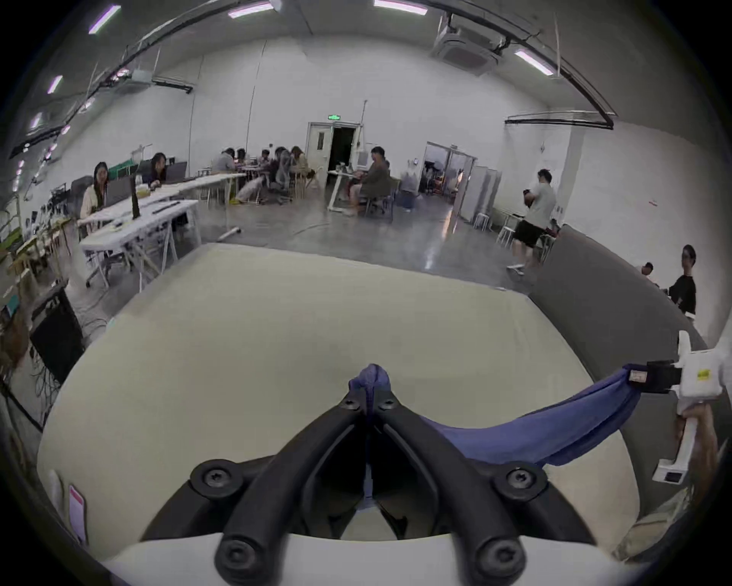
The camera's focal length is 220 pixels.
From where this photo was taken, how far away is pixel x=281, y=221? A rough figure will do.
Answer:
3.0 m
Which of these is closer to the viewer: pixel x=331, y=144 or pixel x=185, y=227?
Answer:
pixel x=185, y=227
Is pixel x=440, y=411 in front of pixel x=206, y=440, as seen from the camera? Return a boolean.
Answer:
false
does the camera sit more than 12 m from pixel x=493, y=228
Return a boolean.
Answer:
false
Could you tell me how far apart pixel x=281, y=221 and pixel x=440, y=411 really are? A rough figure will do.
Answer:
3.3 m
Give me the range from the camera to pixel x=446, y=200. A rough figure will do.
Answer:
6.8 m
